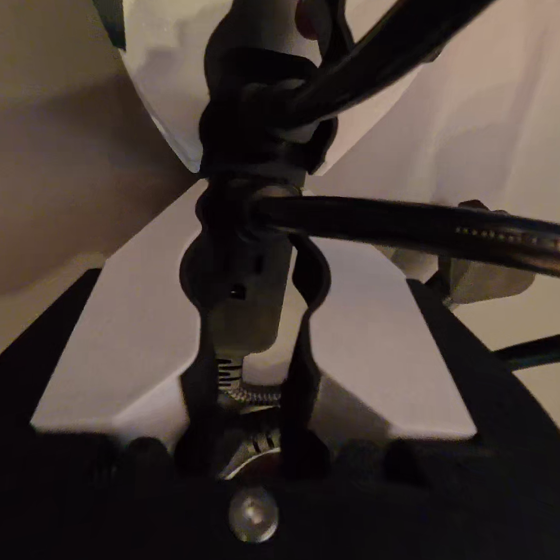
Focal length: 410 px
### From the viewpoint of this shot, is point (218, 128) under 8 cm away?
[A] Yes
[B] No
B

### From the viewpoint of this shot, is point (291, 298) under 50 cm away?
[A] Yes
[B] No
A

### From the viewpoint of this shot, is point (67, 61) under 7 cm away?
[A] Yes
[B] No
B

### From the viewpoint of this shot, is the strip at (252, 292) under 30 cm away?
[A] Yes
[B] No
A

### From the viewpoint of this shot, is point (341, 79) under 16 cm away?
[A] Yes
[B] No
A

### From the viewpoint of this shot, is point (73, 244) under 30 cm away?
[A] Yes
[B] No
A

